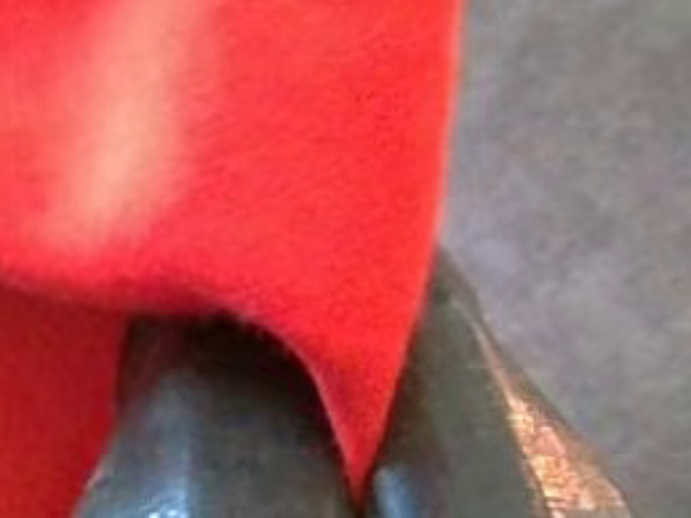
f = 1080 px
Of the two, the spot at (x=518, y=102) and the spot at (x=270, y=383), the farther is the spot at (x=518, y=102).
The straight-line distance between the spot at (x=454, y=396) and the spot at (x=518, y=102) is 409 mm.
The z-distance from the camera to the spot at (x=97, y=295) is 67 mm.
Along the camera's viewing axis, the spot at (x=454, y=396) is 64 mm out.
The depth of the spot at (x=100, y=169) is 65 mm.
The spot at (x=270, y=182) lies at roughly 63 mm from the camera.
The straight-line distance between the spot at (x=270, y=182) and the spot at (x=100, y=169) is 11 mm.
